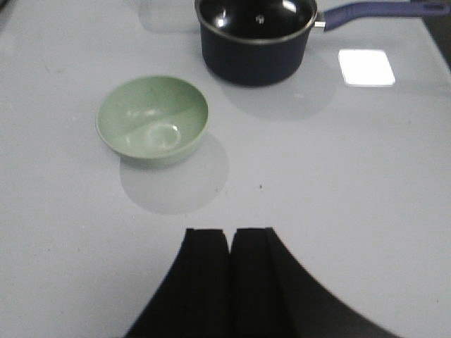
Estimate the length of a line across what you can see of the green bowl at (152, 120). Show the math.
True size ≈ 13.2 cm
Edge pixels: (102, 102), (203, 133)
Size in pixels = √((203 − 102)² + (133 − 102)²) = 106 px
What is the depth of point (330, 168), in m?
0.448
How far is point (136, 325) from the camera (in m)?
0.073
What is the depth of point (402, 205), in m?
0.420
